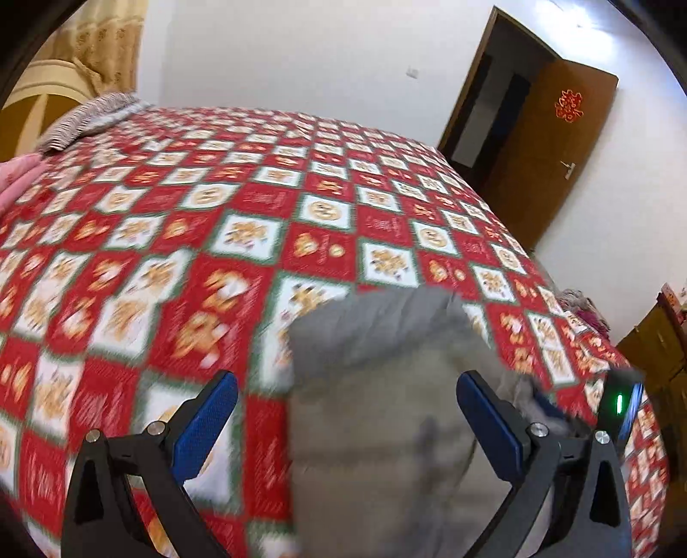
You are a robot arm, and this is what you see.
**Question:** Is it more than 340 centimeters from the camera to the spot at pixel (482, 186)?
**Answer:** No

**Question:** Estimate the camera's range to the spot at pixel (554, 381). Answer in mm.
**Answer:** 275

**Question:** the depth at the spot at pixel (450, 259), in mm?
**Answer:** 398

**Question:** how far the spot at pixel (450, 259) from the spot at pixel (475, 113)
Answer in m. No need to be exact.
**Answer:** 3.79

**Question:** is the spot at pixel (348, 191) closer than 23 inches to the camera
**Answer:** Yes

